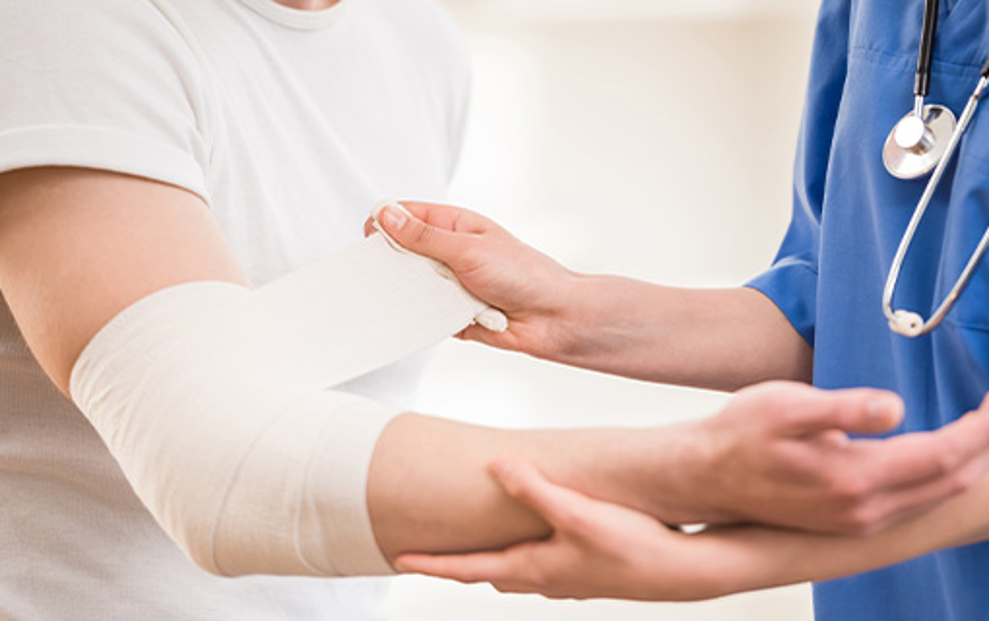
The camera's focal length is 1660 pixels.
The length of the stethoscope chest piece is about 0.05 metres.
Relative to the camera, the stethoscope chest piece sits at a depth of 0.89 metres.
